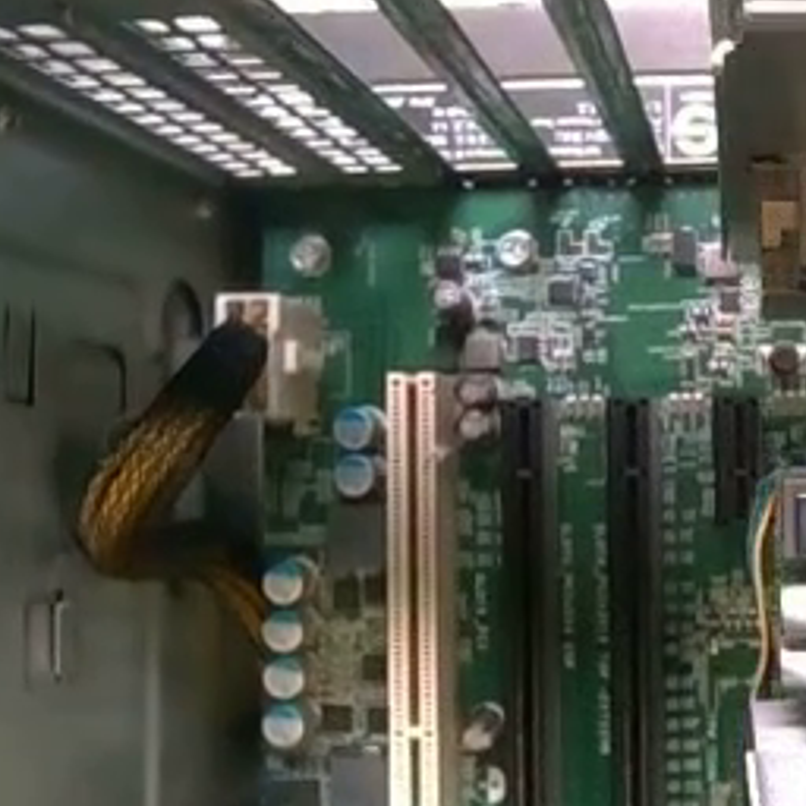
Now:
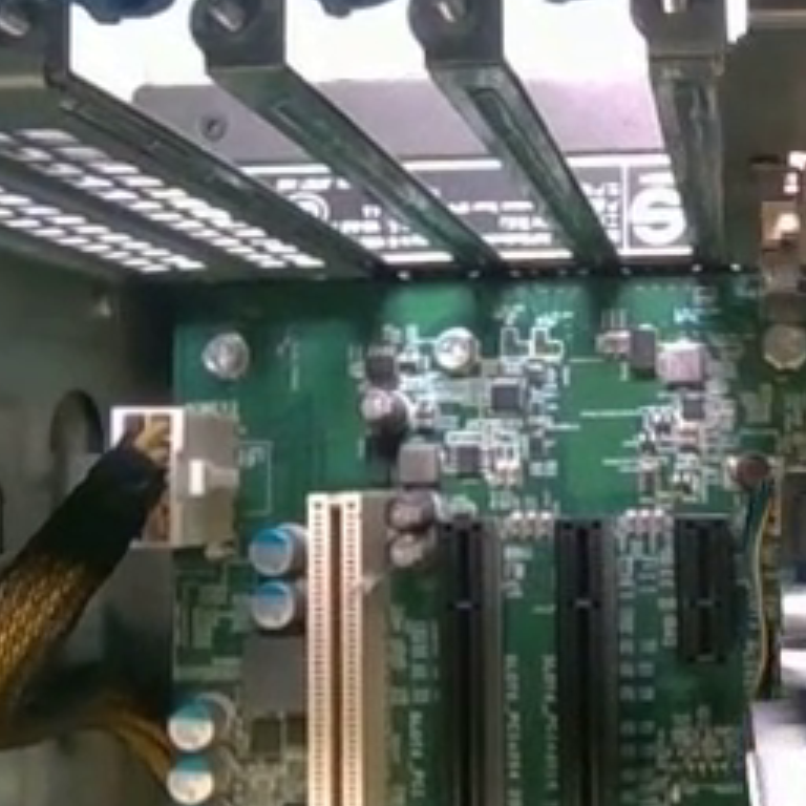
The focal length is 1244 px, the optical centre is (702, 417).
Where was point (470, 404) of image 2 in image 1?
[529, 298]
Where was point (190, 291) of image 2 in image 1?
[277, 197]
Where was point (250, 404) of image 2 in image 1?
[331, 299]
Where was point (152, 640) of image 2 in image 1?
[246, 507]
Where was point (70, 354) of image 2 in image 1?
[177, 248]
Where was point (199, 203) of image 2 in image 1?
[307, 99]
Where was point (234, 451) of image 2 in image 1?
[318, 340]
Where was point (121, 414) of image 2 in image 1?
[223, 299]
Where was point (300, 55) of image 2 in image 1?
out of view
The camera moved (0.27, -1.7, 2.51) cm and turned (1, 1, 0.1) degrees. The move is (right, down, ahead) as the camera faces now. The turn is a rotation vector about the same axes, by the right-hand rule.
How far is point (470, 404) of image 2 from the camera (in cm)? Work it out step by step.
Match in image 1: (529, 298)
Lens distortion: small
Corrected for the turn = (529, 298) rotated by (-1, -1, -0.1) degrees = (507, 320)
Shift in y = 320 - 404 = -84 px
Pixels from centre = 320 - 417 = -97 px
Depth = (focal length · move down - pixels from centre · move ahead) / shift = (1244 · (-1.7) - (-97) · 2.51) / (-84) = (-2114.8 - (-243.47)) / (-84) = -1871.33 / (-84) = 22.3 cm
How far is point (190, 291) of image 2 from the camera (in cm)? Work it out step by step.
Match in image 1: (277, 197)
Lens distortion: small
Corrected for the turn = (277, 197) rotated by (-1, -1, -0.1) degrees = (254, 219)
Shift in y = 219 - 291 = -72 px
Pixels from centre = 219 - 417 = -198 px
Depth = (focal length · move down - pixels from centre · move ahead) / shift = (1244 · (-1.7) - (-198) · 2.51) / (-72) = (-2114.8 - (-496.98)) / (-72) = -1617.82 / (-72) = 22.5 cm
